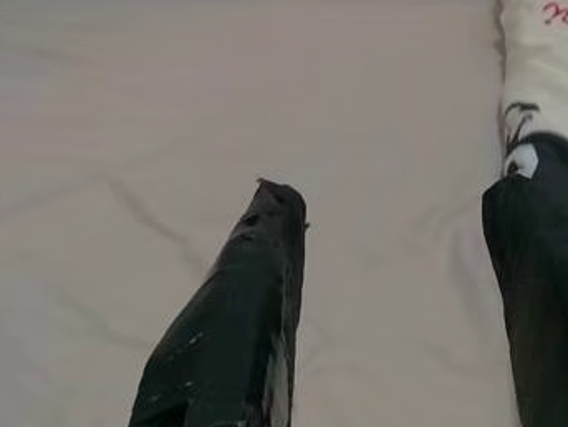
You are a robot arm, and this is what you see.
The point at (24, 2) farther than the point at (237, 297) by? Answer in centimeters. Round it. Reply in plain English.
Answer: Just about 84 cm.
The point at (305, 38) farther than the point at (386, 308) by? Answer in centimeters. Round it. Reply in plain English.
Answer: Just about 30 cm.
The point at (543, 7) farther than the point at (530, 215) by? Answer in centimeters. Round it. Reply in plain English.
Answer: Just about 59 cm.
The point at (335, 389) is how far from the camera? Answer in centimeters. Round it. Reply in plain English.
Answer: Roughly 46 cm from the viewpoint.
